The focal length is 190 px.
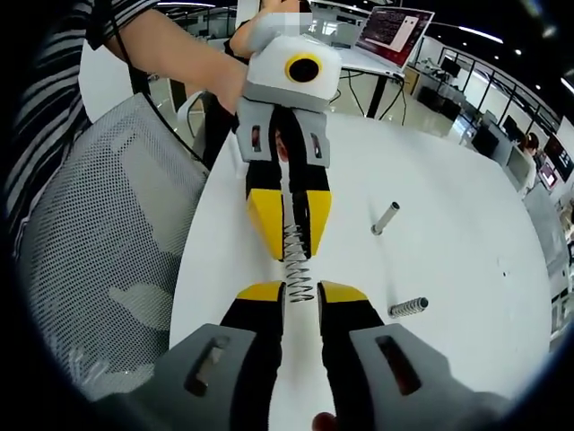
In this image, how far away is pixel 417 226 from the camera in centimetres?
26.4

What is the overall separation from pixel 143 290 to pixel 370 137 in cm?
52.9

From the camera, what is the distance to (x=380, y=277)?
0.676ft

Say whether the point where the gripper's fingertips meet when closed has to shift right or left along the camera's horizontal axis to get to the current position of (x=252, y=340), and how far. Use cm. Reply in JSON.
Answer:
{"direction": "left", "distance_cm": 1.9}

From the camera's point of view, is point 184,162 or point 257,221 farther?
point 184,162

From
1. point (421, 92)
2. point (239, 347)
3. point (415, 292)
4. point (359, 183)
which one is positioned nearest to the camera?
point (239, 347)

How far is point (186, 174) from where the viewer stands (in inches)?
9.68

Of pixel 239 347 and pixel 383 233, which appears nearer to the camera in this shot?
pixel 239 347

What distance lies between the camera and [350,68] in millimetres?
372

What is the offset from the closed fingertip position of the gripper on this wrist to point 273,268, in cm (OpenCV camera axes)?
(-2.8, 0.6, 7.8)

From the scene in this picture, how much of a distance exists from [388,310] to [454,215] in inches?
10.88

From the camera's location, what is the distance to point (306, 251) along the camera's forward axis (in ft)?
0.435

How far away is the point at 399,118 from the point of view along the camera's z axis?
2.185 m

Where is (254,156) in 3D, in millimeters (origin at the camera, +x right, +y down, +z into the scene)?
(-29, -37, 132)

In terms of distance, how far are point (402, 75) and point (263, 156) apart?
1.718ft

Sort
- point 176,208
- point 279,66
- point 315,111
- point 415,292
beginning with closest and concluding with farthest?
1. point 279,66
2. point 315,111
3. point 415,292
4. point 176,208

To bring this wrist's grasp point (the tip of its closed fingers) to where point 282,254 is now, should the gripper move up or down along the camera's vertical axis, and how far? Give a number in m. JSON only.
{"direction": "up", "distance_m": 0.030}

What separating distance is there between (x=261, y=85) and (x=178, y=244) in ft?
0.709

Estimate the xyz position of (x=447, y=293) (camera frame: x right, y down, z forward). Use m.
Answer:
(0.224, 0.126, 0.191)

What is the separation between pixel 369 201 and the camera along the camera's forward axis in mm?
286

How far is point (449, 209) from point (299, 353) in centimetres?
38.7

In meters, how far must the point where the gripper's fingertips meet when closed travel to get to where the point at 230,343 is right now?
0.081

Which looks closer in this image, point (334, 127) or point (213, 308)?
point (213, 308)

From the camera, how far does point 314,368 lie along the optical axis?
0.135 meters

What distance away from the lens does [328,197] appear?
0.479 feet

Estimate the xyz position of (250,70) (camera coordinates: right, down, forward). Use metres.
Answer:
(-0.033, -0.104, 0.115)

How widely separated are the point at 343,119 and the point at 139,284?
1.813ft
